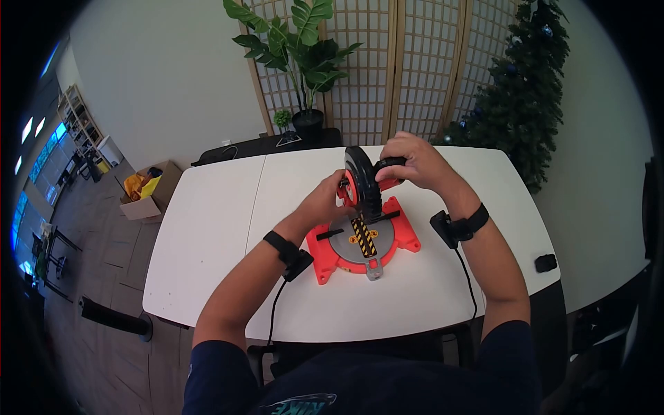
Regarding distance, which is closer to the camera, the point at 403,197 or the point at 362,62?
the point at 403,197

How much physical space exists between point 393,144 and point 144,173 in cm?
225.7

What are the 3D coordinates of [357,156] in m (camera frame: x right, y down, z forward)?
(0.035, -0.089, 0.337)

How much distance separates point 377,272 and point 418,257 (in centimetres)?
12.9

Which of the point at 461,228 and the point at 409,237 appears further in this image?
the point at 409,237

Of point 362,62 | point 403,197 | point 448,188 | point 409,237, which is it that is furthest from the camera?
point 362,62

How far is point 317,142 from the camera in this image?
1218 mm

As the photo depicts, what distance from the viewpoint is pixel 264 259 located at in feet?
1.043

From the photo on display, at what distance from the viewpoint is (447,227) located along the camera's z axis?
0.333 metres

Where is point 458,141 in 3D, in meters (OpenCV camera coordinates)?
(0.700, -0.400, 1.026)

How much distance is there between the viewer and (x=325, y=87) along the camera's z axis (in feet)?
3.304

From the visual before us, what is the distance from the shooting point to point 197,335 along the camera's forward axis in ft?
0.712

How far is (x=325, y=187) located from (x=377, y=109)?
3.360ft

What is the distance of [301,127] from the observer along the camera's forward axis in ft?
3.758

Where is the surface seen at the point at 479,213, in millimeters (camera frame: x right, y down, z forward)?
(223, 4, 278)

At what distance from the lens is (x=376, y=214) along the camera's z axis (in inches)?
13.33

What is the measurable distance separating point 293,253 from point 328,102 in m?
1.086

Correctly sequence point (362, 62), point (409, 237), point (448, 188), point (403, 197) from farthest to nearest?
point (362, 62)
point (403, 197)
point (409, 237)
point (448, 188)

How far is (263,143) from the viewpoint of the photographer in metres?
1.218

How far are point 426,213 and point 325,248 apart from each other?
0.970 feet

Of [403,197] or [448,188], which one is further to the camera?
[403,197]

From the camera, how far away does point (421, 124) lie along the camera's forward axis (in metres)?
1.293

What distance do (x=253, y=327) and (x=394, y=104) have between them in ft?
4.299
